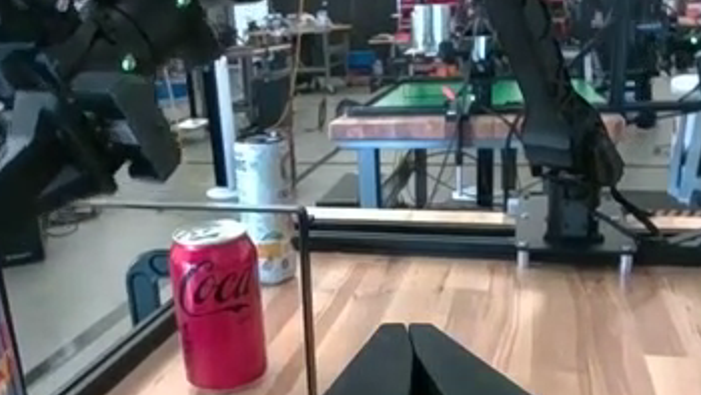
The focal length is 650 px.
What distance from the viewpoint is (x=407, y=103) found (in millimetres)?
2008

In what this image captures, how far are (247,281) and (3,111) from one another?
0.202 meters

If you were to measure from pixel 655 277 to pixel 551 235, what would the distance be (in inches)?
4.67

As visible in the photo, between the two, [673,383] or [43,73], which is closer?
[43,73]

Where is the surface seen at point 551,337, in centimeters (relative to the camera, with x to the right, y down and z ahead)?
(17.4, 12.1, 55.3)

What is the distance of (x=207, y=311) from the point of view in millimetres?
471

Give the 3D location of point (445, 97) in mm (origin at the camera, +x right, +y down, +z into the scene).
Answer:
(298, -311, 2065)

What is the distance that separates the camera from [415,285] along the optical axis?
2.228 ft

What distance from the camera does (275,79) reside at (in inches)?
187.67

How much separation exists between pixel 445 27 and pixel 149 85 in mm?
1938

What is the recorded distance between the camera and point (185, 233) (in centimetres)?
48.6

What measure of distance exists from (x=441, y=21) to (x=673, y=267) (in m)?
1.581

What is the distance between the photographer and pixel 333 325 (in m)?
0.598

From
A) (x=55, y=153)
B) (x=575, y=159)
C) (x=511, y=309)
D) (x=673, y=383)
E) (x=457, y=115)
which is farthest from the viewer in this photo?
(x=457, y=115)

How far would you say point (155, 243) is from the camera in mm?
3627

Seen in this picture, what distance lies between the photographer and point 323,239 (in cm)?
80.1

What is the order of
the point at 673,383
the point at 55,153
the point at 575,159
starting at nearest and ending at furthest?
the point at 55,153
the point at 673,383
the point at 575,159

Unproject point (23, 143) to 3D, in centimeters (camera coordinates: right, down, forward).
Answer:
(-14.9, -2.4, 29.7)

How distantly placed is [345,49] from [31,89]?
442.1cm

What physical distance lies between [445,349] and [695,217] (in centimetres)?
80.0

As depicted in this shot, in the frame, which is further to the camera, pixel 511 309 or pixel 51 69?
pixel 511 309

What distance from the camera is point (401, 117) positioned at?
1.822 m

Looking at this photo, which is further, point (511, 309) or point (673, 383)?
point (511, 309)
